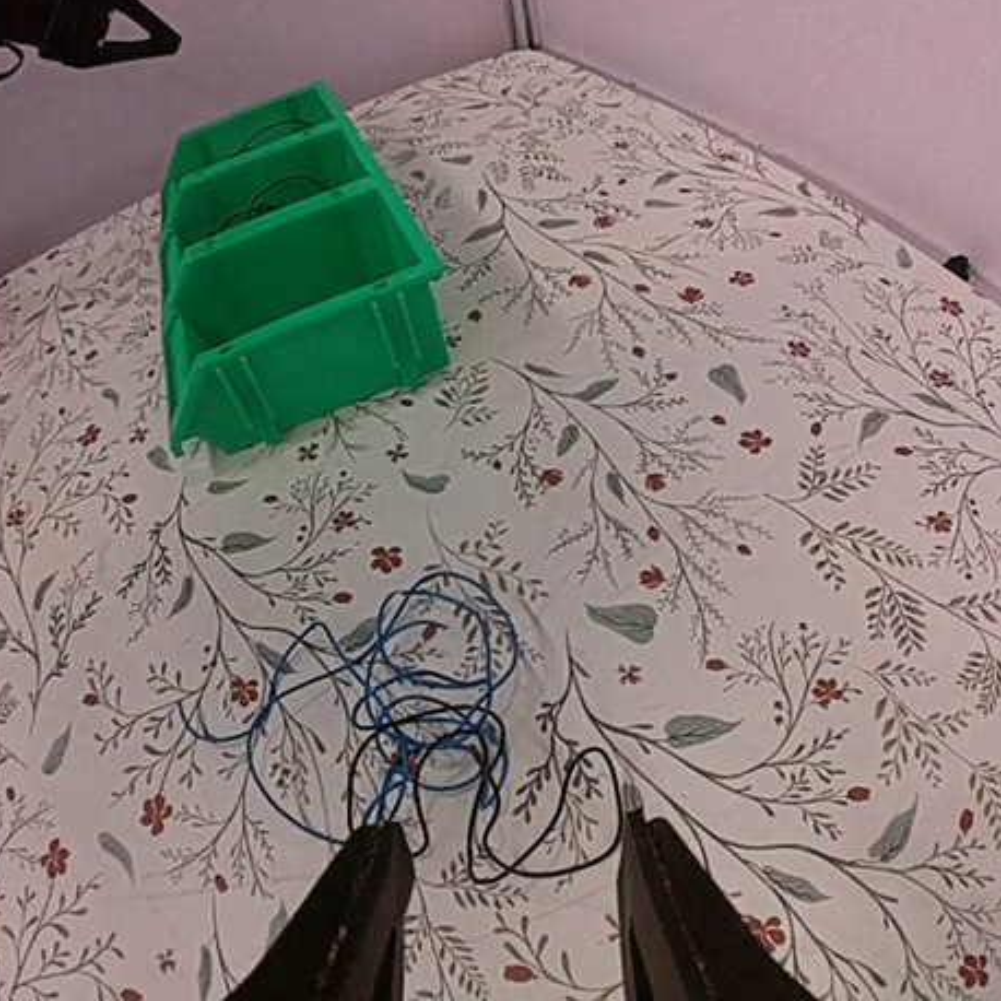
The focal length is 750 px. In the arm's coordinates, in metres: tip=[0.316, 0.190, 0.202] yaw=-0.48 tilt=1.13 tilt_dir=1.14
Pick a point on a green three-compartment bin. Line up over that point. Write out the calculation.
Green three-compartment bin: at (300, 267)
Where the gripper would land: (571, 937)
Offset right in the picture: about -0.145 m
Offset up in the picture: about 0.383 m
Picture right, in the arm's axes = (cos(yaw), sin(yaw)) = (cos(-0.48), sin(-0.48)) = (0.887, -0.462)
Picture up, in the arm's axes = (-sin(yaw), cos(yaw)) = (0.462, 0.887)
Move = offset right * picture right + offset up * picture up = -0.145 * (0.887, -0.462) + 0.383 * (0.462, 0.887) = (0.048, 0.407) m
Goal = tip + move = (0.316, 0.190) + (0.048, 0.407) = (0.364, 0.597) m
Length of the move = sqrt(0.048^2 + 0.407^2) = 0.410 m
Lined up already (within 0.02 m)? 0.410 >= 0.02, so no
